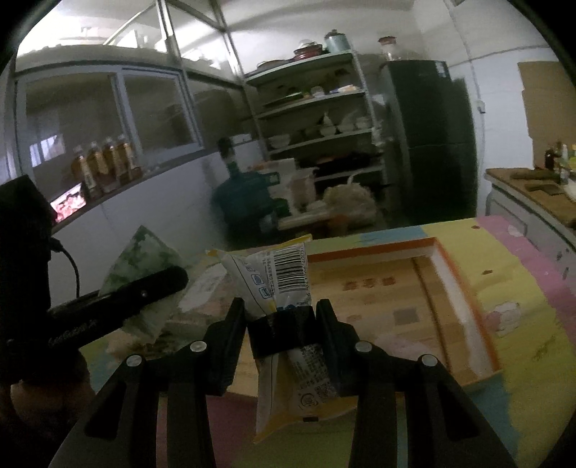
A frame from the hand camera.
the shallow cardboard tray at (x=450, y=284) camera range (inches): 9
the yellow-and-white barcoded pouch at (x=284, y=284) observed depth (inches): 4
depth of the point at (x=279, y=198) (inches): 52
